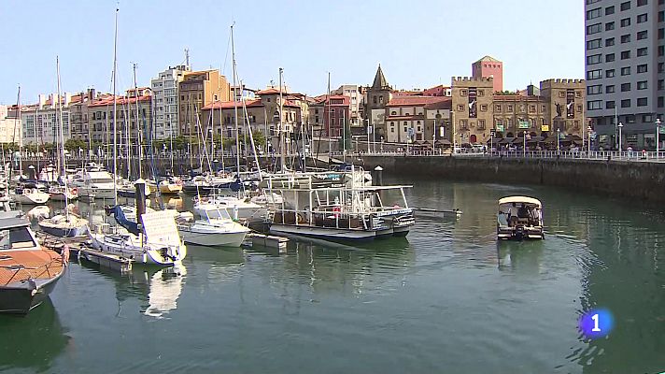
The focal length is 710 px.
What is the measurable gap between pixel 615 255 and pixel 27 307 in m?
25.8

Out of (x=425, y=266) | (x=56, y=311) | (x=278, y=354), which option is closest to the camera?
(x=278, y=354)

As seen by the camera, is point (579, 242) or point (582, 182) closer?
point (579, 242)

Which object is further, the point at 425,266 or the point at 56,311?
the point at 425,266

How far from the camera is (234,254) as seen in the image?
116ft

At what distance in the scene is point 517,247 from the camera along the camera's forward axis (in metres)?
35.7

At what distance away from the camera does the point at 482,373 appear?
59.6 ft

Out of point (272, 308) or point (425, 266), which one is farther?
point (425, 266)

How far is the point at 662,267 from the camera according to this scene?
3059cm

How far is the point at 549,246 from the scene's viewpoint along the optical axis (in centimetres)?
3631

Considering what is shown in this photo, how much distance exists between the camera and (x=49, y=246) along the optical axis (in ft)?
115

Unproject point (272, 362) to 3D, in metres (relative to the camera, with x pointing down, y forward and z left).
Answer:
(4.79, 19.36, 1.65)

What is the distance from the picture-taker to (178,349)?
67.2ft

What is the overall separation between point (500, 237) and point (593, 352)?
58.4 ft

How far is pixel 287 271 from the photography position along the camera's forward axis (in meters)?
31.2

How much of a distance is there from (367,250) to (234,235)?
6.91 metres

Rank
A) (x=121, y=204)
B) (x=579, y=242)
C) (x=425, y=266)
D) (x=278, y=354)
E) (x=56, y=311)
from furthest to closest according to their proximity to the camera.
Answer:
(x=121, y=204) → (x=579, y=242) → (x=425, y=266) → (x=56, y=311) → (x=278, y=354)

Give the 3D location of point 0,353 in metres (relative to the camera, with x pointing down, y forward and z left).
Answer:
(4.83, 20.52, 9.62)

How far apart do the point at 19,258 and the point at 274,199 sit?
68.6ft

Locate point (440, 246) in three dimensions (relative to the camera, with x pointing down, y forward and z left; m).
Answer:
(3.10, 37.00, -5.64)

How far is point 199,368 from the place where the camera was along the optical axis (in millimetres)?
18922

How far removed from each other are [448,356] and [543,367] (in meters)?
2.49

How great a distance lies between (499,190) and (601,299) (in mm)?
49251
